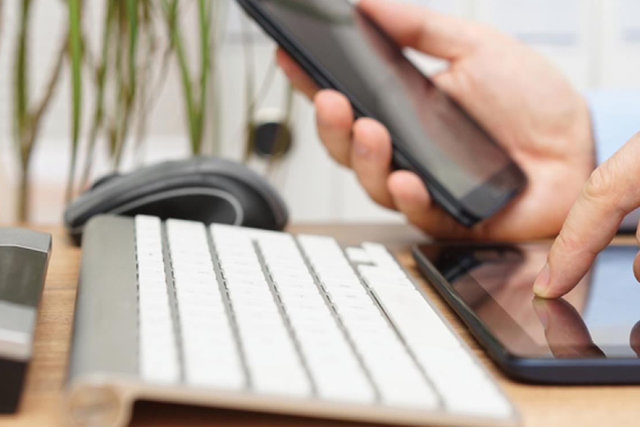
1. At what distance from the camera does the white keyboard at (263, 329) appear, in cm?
42.8
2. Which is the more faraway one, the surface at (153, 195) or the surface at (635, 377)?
surface at (153, 195)
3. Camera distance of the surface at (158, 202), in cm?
63.1
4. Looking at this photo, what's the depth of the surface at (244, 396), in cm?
38.1
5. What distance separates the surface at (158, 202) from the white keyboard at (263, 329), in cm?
21.7
